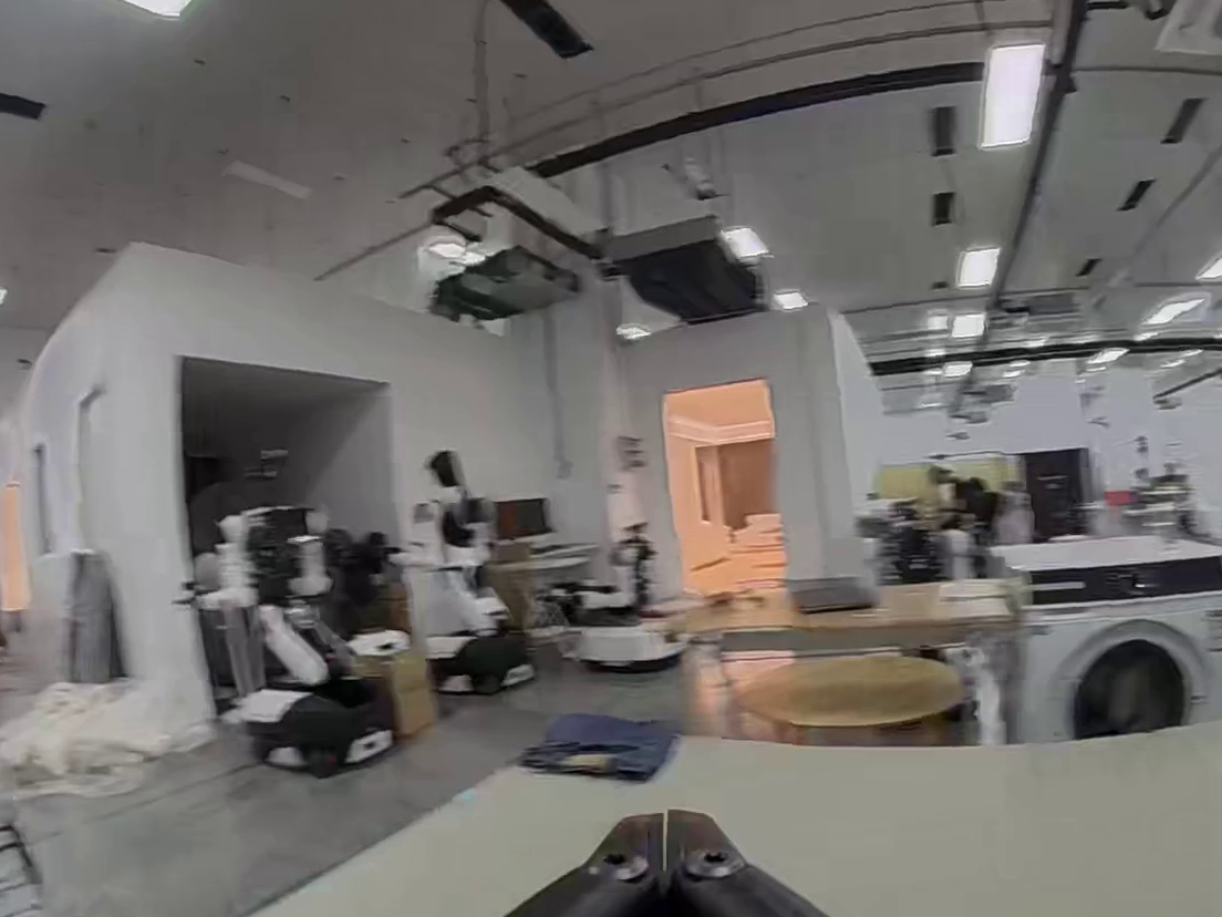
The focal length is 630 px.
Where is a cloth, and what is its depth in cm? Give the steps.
Location: (610, 748)
Opposite edges: (542, 740), (670, 753)
Span in the image = √((670 − 542)² + (753 − 740)²) = 129 px
Real span ≈ 25.5 cm
Depth = focal length × real span / span in the image = 630 × 25.5 / 129 = 124.5 cm
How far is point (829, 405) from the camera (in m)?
6.37
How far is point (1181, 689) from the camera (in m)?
1.23
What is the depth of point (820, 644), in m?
1.67
